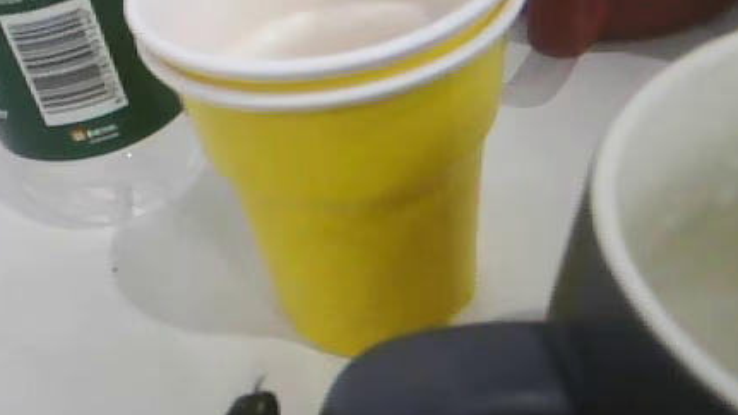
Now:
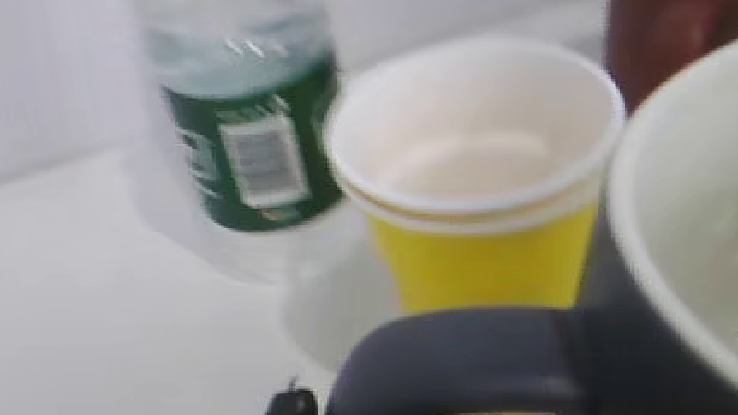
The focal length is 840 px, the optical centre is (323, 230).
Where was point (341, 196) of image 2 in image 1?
[177, 109]
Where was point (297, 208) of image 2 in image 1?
[116, 124]
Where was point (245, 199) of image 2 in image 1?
[48, 118]
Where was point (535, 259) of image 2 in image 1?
[425, 146]
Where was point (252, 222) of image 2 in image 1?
[61, 147]
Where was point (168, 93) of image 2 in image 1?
out of view
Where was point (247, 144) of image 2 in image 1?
[38, 40]
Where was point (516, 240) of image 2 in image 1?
[398, 118]
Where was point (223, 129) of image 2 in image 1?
[1, 19]
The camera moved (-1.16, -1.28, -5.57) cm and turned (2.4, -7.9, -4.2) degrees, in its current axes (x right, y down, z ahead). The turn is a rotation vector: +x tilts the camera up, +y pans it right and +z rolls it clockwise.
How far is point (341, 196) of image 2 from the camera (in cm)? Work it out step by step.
Same point in image 1: (177, 109)
Lens distortion: small
With the camera's turn undone = (177, 109) rotated by (-2.4, 7.9, 4.2) degrees = (302, 140)
Shift in y = 140 - 196 = -56 px
Pixels from centre = 140 - 230 = -90 px
Depth = (focal length * move down - pixels from centre * move ahead) / shift = (840 * (-1.28) - (-90) * (-5.57)) / (-56) = (-1075.2 - 501.3) / (-56) = -1576.5 / (-56) = 28.2 cm
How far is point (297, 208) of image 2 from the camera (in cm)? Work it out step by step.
Same point in image 1: (116, 124)
Lens distortion: small
With the camera's turn undone = (116, 124) rotated by (-2.4, 7.9, 4.2) degrees = (243, 151)
Shift in y = 151 - 208 = -57 px
Pixels from centre = 151 - 230 = -79 px
Depth = (focal length * move down - pixels from centre * move ahead) / shift = (840 * (-1.28) - (-79) * (-5.57)) / (-57) = (-1075.2 - 440.03) / (-57) = -1515.23 / (-57) = 26.6 cm
